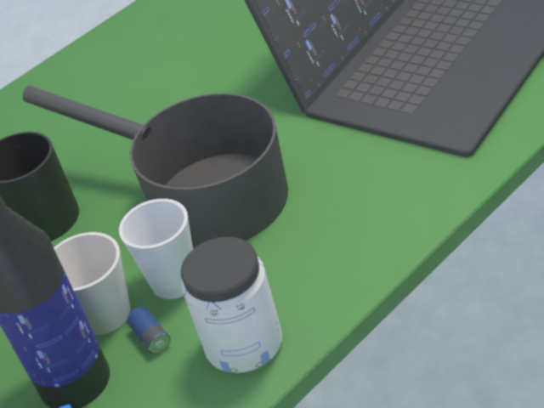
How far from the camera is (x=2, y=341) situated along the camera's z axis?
3.673 feet

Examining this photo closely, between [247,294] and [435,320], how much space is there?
1130 millimetres

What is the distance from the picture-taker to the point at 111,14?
314.7 centimetres

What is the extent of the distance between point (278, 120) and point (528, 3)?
381 millimetres

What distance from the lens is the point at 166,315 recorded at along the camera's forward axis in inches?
43.38

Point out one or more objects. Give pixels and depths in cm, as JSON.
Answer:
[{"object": "laptop", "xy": [405, 63], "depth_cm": 133.4}, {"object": "cup", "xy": [88, 267], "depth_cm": 111.6}]

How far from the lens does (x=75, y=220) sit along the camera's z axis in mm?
1243

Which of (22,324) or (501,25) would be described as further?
(501,25)

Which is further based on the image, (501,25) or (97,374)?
(501,25)

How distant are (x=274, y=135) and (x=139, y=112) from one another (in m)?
0.310

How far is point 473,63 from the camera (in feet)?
4.293

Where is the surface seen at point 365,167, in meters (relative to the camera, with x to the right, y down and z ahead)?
(0.111, -0.044, 1.219)

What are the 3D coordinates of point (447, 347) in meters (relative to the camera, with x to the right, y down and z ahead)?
(0.338, 0.276, 1.971)

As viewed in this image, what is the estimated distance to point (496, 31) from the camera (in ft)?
4.427

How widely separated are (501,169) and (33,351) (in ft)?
1.829

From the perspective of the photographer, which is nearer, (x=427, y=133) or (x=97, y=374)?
(x=97, y=374)

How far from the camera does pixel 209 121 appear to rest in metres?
1.246

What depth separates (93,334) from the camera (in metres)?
1.021
